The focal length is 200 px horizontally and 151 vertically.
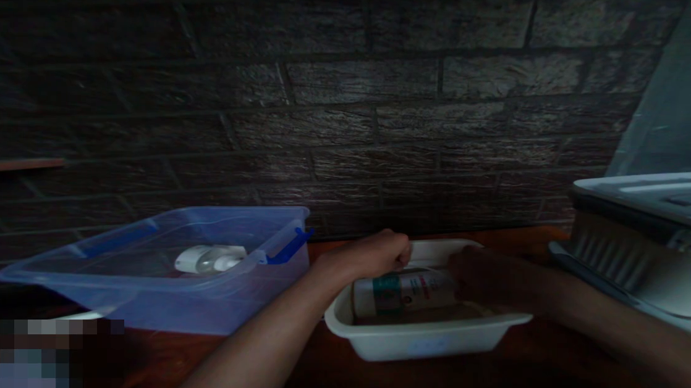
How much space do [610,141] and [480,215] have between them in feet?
1.32

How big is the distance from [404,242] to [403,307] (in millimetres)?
126

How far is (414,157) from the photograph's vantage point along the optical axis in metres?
0.44

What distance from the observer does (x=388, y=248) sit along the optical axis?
0.25 m

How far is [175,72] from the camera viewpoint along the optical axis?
427mm

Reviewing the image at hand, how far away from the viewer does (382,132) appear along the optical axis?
0.43 metres

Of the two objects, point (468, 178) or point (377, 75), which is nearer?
point (377, 75)

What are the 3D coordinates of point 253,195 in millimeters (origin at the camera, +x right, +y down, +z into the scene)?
(-219, 3, 551)

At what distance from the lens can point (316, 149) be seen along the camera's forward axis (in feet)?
1.53

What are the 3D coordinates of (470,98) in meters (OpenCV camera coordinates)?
(0.266, -0.273, 0.358)

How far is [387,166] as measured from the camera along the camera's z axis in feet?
1.53

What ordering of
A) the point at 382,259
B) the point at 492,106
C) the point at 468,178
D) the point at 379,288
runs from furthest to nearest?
the point at 468,178, the point at 492,106, the point at 379,288, the point at 382,259

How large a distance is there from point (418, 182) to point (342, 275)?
35.6cm

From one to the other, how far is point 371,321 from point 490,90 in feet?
1.95

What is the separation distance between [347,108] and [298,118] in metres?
0.11

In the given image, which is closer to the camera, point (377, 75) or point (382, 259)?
point (382, 259)

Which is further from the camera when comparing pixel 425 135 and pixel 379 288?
pixel 425 135

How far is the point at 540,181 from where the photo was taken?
428 mm

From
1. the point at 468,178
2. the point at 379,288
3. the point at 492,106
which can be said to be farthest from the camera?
the point at 468,178

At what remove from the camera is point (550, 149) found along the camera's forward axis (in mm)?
383

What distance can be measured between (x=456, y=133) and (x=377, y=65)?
0.24 m

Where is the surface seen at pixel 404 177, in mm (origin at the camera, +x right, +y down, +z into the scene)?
(151, -55, 473)

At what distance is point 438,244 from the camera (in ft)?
1.04
